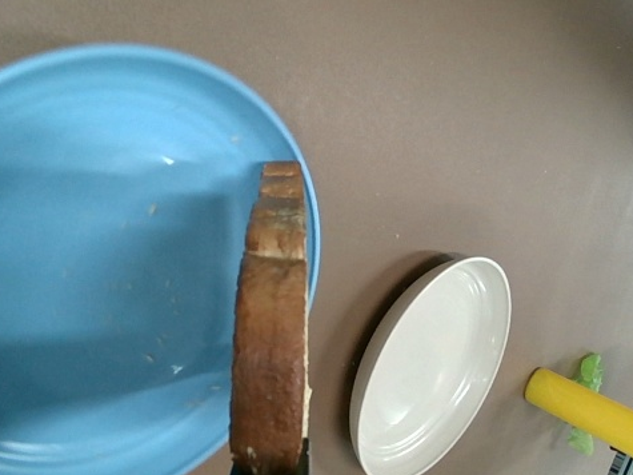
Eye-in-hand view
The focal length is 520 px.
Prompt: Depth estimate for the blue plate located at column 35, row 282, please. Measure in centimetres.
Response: Maybe 20.0 centimetres.

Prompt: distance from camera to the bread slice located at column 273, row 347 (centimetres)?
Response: The camera is 13.3 centimetres from the bread slice located at column 273, row 347.

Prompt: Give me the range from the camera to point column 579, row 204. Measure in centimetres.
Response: Roughly 59.7 centimetres from the viewpoint.

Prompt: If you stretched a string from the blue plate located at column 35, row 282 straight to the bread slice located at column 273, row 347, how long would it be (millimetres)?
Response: Straight line: 121 millimetres.

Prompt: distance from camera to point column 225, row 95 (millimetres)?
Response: It's 227 millimetres away.

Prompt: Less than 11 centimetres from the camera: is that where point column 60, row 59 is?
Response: No.

